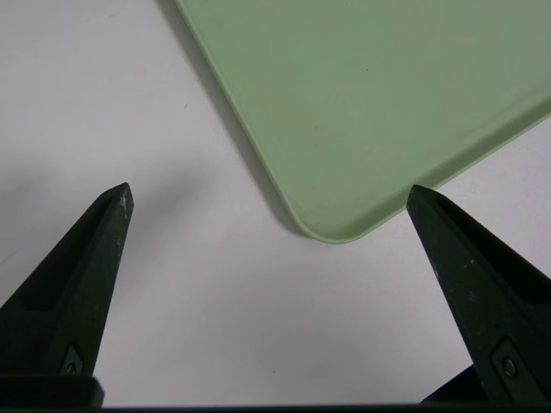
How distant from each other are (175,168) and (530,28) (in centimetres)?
25.7

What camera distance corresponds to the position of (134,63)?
0.652 ft

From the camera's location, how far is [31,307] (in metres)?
0.071

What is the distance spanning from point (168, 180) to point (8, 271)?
3.98 inches

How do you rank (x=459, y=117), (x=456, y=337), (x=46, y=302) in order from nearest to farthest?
(x=46, y=302) < (x=459, y=117) < (x=456, y=337)

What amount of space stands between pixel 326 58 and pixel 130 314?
0.193 metres

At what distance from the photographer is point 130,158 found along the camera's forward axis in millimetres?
203

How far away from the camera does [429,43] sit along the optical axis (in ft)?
0.807

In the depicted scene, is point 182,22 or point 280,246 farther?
point 280,246

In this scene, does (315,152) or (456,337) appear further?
(456,337)

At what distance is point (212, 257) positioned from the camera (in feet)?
0.728

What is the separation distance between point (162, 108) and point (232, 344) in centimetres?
14.9

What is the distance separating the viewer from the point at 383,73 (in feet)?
0.783

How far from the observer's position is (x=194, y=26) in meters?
0.198

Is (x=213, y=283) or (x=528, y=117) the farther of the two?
(x=528, y=117)

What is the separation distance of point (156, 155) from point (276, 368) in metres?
0.155

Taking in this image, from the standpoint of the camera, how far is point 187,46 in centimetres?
20.6

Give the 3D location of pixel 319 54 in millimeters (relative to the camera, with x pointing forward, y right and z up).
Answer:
(226, 26, 92)

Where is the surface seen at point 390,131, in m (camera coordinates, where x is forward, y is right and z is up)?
(0.244, 0.073, 0.048)

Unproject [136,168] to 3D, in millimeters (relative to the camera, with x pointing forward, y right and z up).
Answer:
(205, -79, 22)

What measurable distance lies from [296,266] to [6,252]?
0.168m

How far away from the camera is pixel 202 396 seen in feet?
0.751

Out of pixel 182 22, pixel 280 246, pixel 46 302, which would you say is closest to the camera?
pixel 46 302
